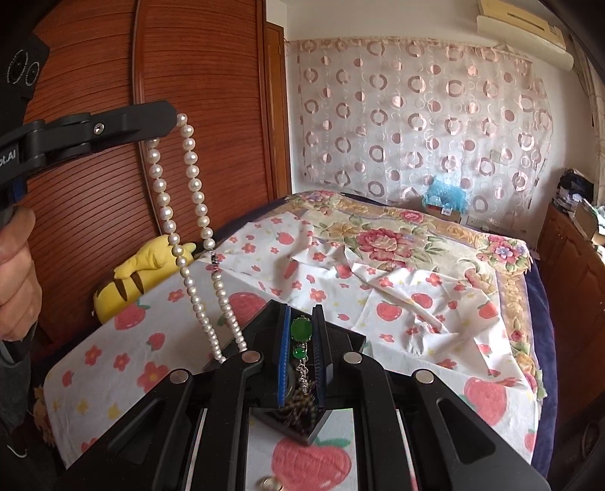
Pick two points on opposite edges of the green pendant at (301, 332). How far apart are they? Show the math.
Actual size ~ 1.3 cm
Opposite edges: (301, 316), (301, 342)
Size in the image = 342 - 316 = 26 px
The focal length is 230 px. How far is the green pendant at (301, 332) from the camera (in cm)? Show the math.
Distance from the camera = focal length * actual size / size in the image = 230 * 1.3 / 26 = 11.5 cm
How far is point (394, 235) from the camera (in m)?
1.065
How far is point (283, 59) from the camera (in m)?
1.608
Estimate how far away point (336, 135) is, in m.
1.876
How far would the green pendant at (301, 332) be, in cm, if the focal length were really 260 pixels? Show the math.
Distance from the camera = focal length * actual size / size in the image = 260 * 1.3 / 26 = 13.0 cm
